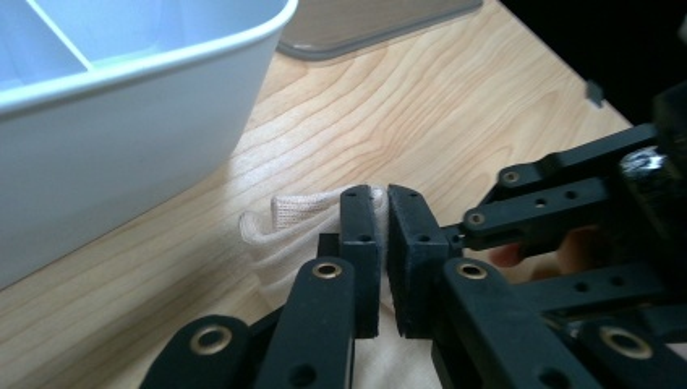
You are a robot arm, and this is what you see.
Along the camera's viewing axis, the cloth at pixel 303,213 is 115 mm out.
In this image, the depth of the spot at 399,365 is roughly 143 mm.
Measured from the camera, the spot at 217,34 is 136 mm away.
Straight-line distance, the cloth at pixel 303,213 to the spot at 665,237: 117 mm.
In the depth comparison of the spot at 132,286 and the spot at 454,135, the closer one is the spot at 132,286.
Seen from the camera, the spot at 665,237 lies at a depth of 112 mm.
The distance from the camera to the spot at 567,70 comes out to 407 mm.
